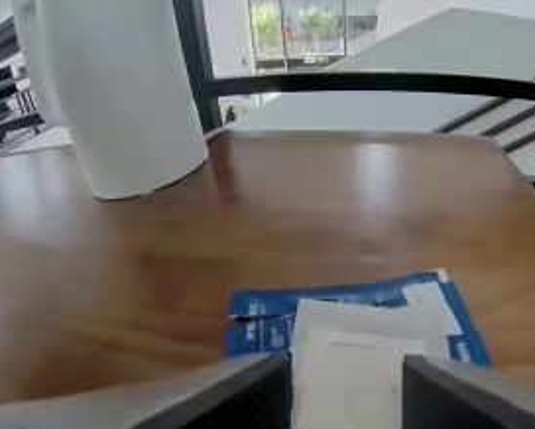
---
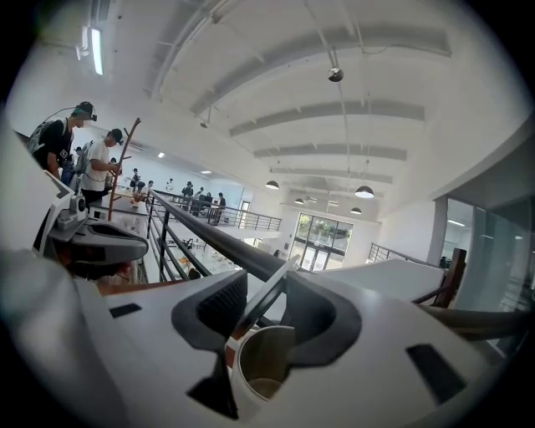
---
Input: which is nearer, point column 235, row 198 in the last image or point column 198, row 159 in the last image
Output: Point column 198, row 159 in the last image.
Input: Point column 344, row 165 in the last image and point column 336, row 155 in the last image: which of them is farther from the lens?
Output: Point column 344, row 165 in the last image.
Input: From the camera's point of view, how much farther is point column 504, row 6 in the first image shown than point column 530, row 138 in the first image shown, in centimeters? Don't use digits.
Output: Eighty-four centimetres.
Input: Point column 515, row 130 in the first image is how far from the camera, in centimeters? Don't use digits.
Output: One hundred fifty-five centimetres.
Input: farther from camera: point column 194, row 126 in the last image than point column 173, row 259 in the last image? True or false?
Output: True.
